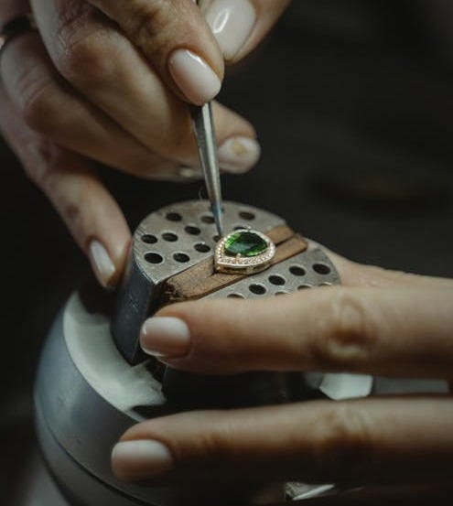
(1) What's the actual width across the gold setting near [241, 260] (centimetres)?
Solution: 1.1 cm
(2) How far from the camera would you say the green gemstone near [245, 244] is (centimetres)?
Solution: 27.9 cm
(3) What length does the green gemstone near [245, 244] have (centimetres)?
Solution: 1.1 cm
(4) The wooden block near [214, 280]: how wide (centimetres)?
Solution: 0.8 cm
